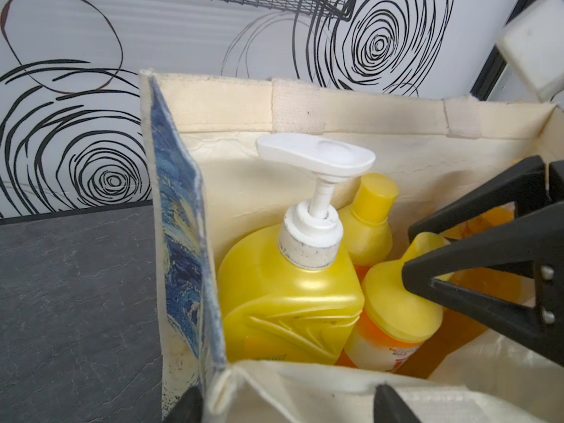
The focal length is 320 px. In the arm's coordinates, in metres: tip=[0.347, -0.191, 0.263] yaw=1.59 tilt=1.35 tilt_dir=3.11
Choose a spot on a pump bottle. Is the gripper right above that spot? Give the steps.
Pump bottle: at (288, 293)
Where the gripper would land: below the image
Gap right in the image ≈ 0.009 m
Gap up in the image ≈ 0.070 m
Image right, in the arm's axes = (cos(yaw), sin(yaw)) = (cos(1.59), sin(1.59)) = (-0.019, 1.000)
Image up, in the arm's axes = (-sin(yaw), cos(yaw)) = (-1.000, -0.019)
Move = gap right × image right + gap up × image up = 0.009 × (-0.019, 1.000) + 0.070 × (-1.000, -0.019) = (-0.070, 0.008) m
Target = tip + move = (0.347, -0.191) + (-0.070, 0.008) = (0.277, -0.183) m
Length of the move = √((-0.070)² + 0.008²) = 0.070 m
Lined up (within 0.02 m)? 0.070 ≥ 0.02, so no
